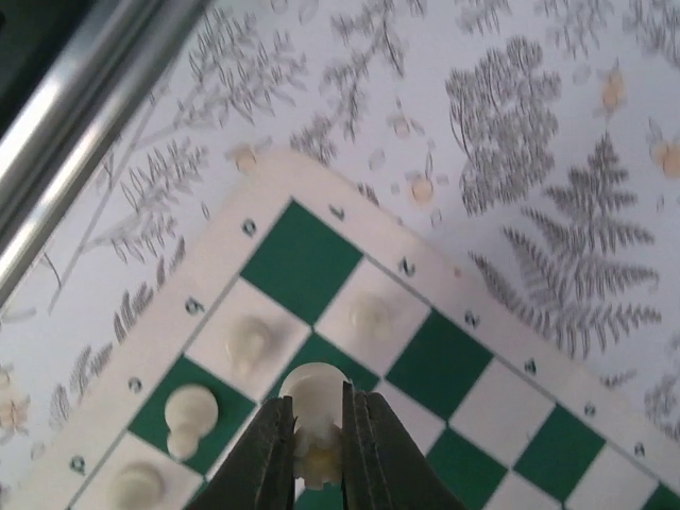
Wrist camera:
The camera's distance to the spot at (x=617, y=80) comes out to 20.5 centimeters.
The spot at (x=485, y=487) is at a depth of 20.5 centimeters.
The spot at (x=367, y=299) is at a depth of 18.8 centimeters.
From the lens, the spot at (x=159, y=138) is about 16.8 centimeters away.
